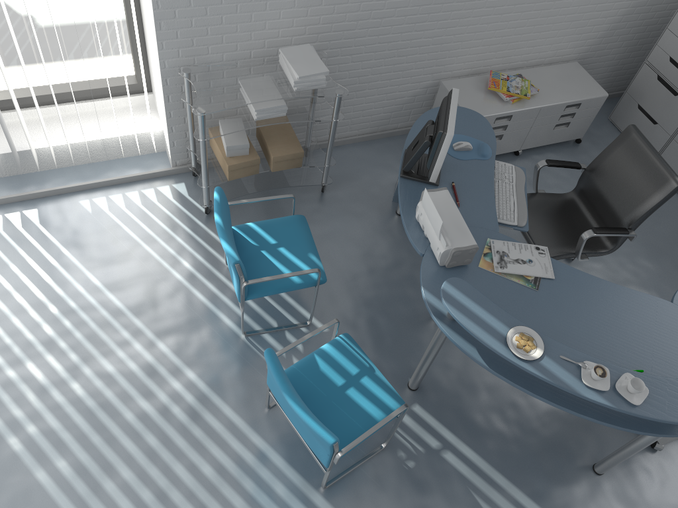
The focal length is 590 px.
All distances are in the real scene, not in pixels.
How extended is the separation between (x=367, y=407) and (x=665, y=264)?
2600 millimetres

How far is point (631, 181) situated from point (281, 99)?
6.75 ft

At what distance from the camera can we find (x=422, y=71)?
4.11m

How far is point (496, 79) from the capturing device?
13.7ft

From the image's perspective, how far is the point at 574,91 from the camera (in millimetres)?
4326

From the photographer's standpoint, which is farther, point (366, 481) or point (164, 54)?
point (164, 54)

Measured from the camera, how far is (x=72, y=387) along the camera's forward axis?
117 inches

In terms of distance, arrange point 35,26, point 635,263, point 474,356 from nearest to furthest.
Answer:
point 474,356
point 35,26
point 635,263

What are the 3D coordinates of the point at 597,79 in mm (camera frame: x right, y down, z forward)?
(2181, -1472, 4953)

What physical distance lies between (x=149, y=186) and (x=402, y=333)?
190 cm

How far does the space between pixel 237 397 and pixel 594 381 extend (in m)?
1.73

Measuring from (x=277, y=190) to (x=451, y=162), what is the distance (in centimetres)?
127

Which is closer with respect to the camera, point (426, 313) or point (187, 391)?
point (187, 391)

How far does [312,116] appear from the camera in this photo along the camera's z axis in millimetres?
3472

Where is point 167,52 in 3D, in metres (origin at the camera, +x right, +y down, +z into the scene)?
(-0.95, -1.12, 3.25)

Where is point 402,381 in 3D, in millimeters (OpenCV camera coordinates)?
(351, 707, 3256)

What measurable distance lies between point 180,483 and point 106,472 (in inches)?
13.8

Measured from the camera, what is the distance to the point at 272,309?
3.42 metres

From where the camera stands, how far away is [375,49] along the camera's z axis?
3.79 meters

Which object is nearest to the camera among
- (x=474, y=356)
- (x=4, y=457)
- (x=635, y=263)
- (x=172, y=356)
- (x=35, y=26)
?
(x=474, y=356)

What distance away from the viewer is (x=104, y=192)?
3765 millimetres

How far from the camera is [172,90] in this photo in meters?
3.46
